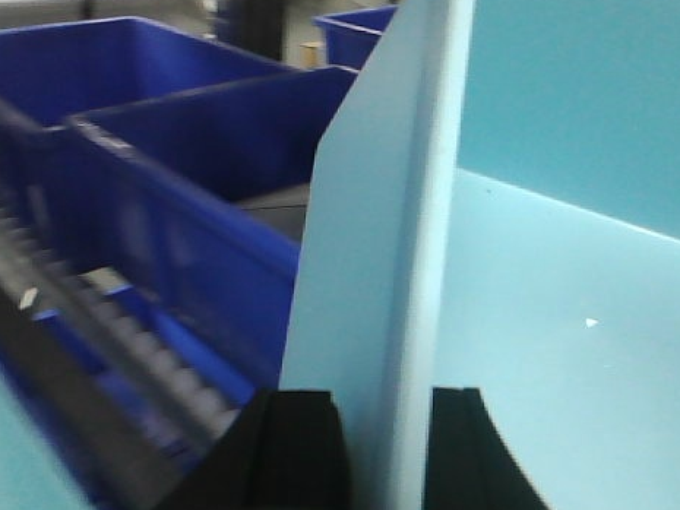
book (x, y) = No book in view
the roller track near column 123, row 348 range from camera (centimeters) = 71.6
the light-blue bin near column 604, row 348 distance from viewpoint (centimeters) = 22.6
